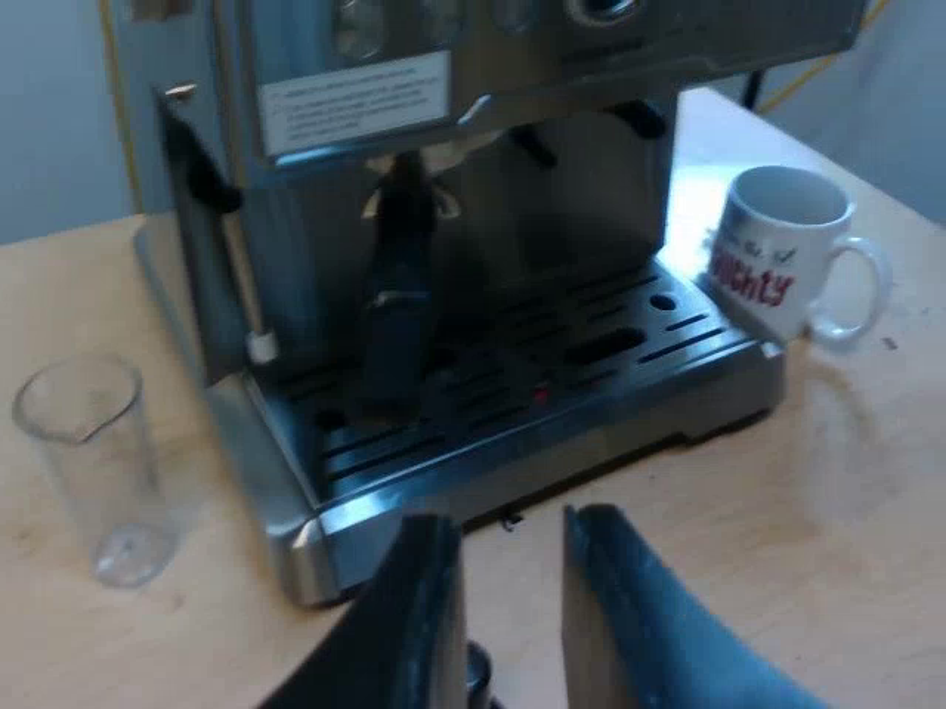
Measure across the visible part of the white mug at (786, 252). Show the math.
Real size ≈ 11.1 cm
Endpoints: (717, 233), (890, 282)
Size in pixels = √((890 − 717)² + (282 − 233)²) = 180 px
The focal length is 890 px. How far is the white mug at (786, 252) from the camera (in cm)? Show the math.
Distance = focal length × real size ÷ size in pixels = 890 × 11.1 ÷ 180 = 54.9 cm
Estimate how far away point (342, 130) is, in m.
0.318
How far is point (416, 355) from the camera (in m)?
0.300
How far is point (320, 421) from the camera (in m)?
0.471
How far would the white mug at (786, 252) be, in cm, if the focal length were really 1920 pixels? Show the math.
Distance = focal length × real size ÷ size in pixels = 1920 × 11.1 ÷ 180 = 118.4 cm
